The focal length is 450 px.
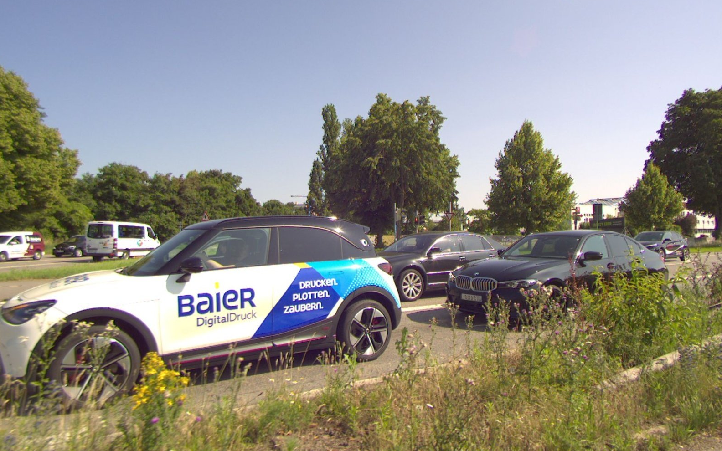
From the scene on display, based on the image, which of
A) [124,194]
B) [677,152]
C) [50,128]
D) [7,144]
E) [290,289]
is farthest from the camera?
[124,194]

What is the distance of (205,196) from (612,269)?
7777 centimetres

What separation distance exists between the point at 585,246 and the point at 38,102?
4210 cm

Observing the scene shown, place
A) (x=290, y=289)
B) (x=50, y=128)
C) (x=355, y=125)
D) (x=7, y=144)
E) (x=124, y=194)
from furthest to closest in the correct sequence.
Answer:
(x=124, y=194), (x=355, y=125), (x=50, y=128), (x=7, y=144), (x=290, y=289)

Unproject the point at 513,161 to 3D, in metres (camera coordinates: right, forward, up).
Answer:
(12.50, 37.30, 5.04)

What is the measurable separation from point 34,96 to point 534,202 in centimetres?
4113

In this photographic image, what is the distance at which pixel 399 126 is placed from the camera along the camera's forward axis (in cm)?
3708

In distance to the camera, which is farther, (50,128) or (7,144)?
(50,128)

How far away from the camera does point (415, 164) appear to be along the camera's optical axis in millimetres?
39212

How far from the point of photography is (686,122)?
5194 cm

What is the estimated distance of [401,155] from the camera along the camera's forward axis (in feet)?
118

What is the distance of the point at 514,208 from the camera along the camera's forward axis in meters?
36.9

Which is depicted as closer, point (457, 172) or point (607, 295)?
point (607, 295)

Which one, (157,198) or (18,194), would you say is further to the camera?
(157,198)

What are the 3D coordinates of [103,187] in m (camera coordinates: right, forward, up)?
(-37.84, 64.41, 5.44)

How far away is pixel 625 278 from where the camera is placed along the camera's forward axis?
4.52m

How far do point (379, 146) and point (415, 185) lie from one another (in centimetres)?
479

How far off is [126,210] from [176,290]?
230 ft

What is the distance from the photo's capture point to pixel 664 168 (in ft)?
172

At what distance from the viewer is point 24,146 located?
34055mm

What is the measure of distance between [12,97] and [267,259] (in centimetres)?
4208

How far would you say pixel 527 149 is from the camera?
38.1 metres

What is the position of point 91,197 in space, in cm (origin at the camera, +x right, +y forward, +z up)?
(-3843, 6256, 379)
